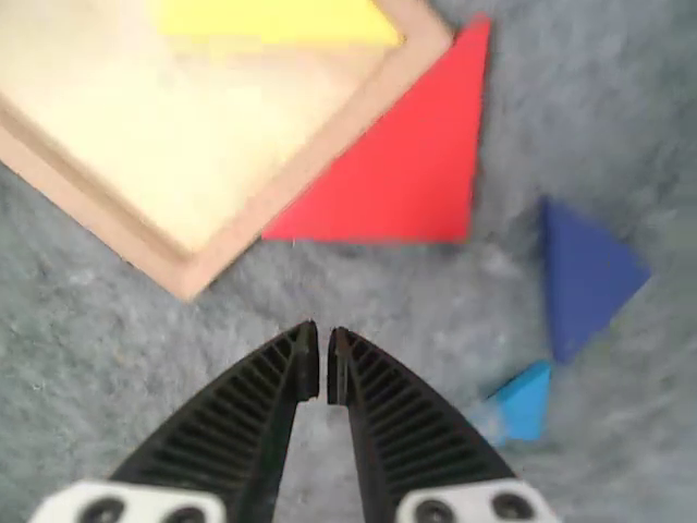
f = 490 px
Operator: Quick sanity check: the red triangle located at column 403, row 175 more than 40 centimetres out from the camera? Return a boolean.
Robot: false
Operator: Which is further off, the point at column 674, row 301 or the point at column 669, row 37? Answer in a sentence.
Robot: From the camera's viewpoint, the farther of the point at column 674, row 301 and the point at column 669, row 37 is the point at column 674, row 301.
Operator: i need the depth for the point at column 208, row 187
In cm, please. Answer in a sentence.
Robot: The distance between the camera and the point at column 208, row 187 comes out to 16.7 centimetres.
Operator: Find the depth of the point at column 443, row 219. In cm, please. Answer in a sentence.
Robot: The camera is separated from the point at column 443, row 219 by 16.6 centimetres.
